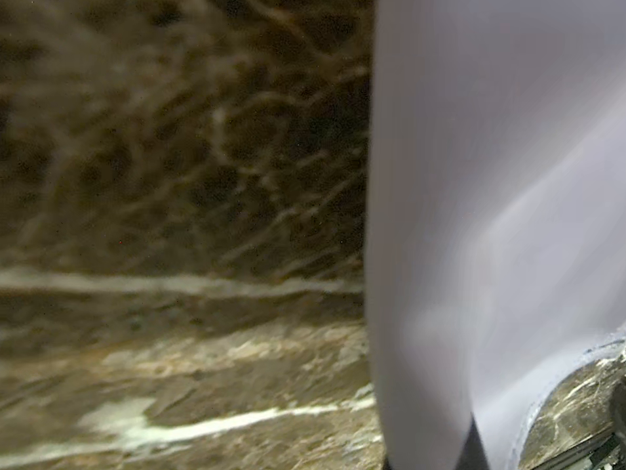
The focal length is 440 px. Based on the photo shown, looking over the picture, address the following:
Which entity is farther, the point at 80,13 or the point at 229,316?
the point at 229,316

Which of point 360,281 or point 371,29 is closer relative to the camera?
point 371,29

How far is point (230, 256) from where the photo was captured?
0.256 ft

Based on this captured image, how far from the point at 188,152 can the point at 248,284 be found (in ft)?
0.093

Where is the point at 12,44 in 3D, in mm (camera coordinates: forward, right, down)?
(50, -28, -18)

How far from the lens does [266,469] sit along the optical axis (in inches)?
5.47

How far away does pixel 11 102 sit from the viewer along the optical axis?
53mm

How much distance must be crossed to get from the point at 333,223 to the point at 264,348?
32 millimetres

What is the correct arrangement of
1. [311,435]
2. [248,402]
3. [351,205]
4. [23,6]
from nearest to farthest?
[23,6] → [351,205] → [248,402] → [311,435]

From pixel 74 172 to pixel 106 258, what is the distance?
0.014m

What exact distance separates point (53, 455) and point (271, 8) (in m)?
0.086

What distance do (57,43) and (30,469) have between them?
0.078 m

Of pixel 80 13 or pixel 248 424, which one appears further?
pixel 248 424

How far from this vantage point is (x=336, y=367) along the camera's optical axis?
0.375 ft

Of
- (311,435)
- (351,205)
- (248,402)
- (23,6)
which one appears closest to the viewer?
(23,6)

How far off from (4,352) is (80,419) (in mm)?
22

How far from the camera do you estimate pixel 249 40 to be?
0.177 ft

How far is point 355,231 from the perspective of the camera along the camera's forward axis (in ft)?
0.271

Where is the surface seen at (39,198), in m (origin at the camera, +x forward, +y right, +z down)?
(0.062, -0.031, -0.005)

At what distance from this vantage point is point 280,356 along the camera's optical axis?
102mm

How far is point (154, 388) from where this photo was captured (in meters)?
0.096

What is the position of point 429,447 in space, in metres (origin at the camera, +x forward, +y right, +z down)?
(0.080, 0.021, 0.035)

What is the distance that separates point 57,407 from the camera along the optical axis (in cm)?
9.1
